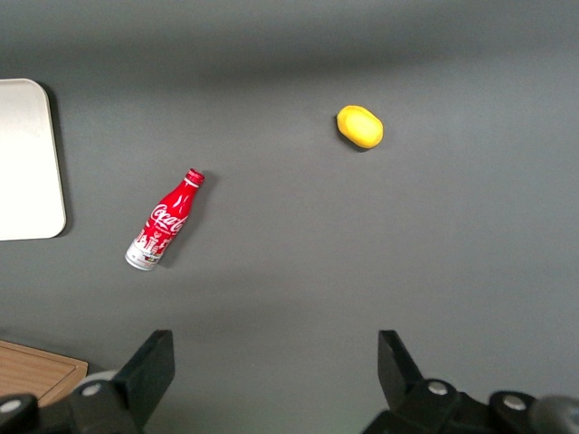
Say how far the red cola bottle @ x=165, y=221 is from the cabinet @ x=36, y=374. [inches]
approx. 13.7 inches

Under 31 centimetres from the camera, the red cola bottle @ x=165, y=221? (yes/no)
no

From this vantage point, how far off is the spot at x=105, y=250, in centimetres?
approx. 62.4 centimetres

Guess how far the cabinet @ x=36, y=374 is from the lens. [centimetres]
approx. 58.8 centimetres

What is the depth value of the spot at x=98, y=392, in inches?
approx. 3.8 inches

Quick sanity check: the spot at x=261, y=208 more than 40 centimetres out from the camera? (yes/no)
yes

